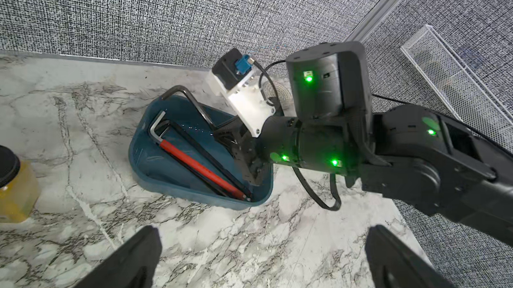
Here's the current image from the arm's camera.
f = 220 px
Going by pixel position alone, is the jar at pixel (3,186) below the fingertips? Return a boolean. False
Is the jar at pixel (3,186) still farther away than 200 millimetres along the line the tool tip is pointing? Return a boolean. False
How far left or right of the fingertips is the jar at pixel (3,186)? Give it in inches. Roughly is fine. Left: 10 inches
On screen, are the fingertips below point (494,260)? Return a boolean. False
